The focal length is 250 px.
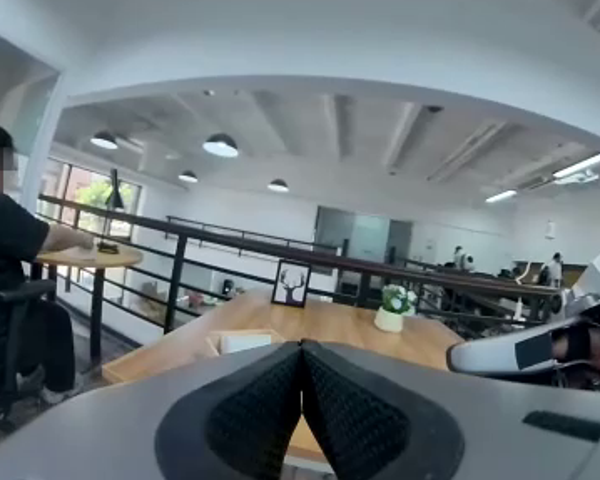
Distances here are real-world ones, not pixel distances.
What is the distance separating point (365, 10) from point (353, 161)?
15.952ft

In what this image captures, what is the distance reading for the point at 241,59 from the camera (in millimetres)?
1661

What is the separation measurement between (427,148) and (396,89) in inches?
168.15

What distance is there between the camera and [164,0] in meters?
1.84

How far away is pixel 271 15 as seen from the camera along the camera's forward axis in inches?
64.40

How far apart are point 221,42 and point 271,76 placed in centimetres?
65.4

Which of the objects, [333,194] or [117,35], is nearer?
[117,35]

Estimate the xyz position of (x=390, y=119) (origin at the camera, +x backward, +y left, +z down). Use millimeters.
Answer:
(-4499, -1792, -2341)

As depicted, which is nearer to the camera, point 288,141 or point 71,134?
point 71,134

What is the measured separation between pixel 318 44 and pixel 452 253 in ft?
19.22

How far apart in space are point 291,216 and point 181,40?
4.84 meters

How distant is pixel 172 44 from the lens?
1.81 m

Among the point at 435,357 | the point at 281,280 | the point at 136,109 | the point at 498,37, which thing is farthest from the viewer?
the point at 136,109

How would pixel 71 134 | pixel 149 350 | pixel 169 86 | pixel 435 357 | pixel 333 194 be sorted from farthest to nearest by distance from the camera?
pixel 333 194
pixel 71 134
pixel 169 86
pixel 435 357
pixel 149 350

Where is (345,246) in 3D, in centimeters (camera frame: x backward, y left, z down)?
(-645.3, -115.7, 18.0)

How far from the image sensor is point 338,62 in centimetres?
152.5

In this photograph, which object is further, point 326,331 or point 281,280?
point 281,280

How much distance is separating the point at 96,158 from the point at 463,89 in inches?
241.15

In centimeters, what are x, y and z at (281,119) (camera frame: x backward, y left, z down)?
(-517.0, 39.8, -264.2)

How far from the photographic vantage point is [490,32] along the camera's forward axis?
1.32 m

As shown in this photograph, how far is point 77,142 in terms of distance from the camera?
12.461 ft

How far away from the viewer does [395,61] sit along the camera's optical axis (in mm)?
1456

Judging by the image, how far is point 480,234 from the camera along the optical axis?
18.617ft
